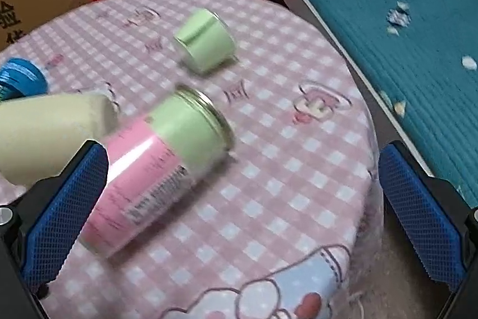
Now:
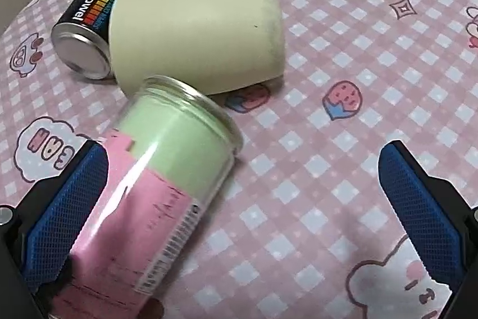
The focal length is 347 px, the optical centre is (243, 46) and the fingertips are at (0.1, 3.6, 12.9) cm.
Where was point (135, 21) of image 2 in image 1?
[5, 129]
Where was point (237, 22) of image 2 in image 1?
[72, 126]
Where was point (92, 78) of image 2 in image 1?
out of view
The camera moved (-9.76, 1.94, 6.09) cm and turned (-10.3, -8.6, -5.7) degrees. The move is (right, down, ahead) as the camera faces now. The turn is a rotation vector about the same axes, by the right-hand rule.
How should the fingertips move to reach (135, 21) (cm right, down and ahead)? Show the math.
In image 1: (5, 129)
Lens distortion: too large to triangulate
Estimated depth ≈ 20.2 cm
Right of the camera ≈ -6.5 cm
Down from the camera ≈ -1.5 cm
From the fingertips = (right, down, depth) - fingertips = (-6.5, -1.5, 20.2) - (0.1, 3.6, 12.9) = (-6.6, -5.1, 7.3) cm
Between the fingers? no
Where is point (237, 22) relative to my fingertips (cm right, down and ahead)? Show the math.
In image 1: (72, 126)
Lens distortion: too large to triangulate
Estimated depth ≈ 20.4 cm
Right of the camera = (x - centre x) · depth / focal length = (237 - 243) · 20.4 / 347 = -0.4 cm
Down from the camera = (y - centre y) · depth / focal length = (22 - 46) · 20.4 / 347 = -1.4 cm
From the fingertips = (right, down, depth) - fingertips = (-0.4, -1.4, 20.4) - (0.1, 3.6, 12.9) = (-0.5, -5.0, 7.5) cm
Between the fingers? no
